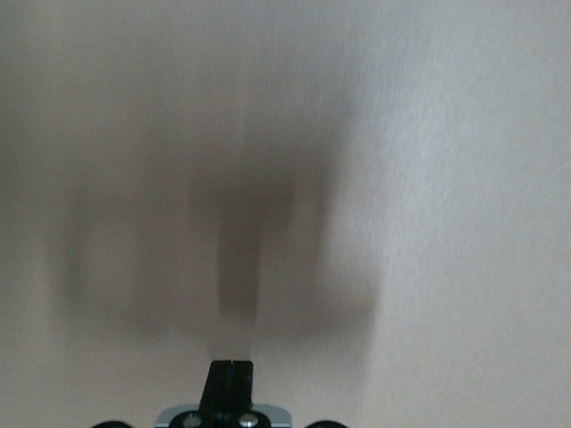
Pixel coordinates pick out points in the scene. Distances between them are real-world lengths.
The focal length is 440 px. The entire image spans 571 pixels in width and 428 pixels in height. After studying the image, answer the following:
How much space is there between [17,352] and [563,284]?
0.695 ft

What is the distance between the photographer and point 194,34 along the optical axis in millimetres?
148

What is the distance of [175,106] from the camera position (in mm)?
153

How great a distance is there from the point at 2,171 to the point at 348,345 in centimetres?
14.7

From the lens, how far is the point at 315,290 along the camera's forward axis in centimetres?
16.4

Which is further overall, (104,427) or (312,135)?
(312,135)

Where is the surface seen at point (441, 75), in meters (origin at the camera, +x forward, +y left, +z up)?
(0.146, -0.050, 0.045)

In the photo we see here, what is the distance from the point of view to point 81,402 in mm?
180

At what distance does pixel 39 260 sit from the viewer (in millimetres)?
168

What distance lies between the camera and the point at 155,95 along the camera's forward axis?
0.153 meters

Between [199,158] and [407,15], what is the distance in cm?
8.3

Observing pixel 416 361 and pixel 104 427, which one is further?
pixel 416 361

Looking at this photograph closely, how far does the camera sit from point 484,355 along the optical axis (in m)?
0.166

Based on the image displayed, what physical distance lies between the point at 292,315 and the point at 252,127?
0.071 metres

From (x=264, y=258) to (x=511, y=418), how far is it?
0.365ft

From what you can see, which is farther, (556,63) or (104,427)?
(556,63)

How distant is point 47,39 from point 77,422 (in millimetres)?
154

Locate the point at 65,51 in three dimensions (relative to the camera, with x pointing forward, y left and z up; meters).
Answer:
(0.151, 0.077, 0.057)

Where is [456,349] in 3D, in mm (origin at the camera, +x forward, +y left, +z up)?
(166, -63, -50)

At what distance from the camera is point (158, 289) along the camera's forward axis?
0.167 m

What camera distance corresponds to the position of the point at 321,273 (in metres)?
0.162
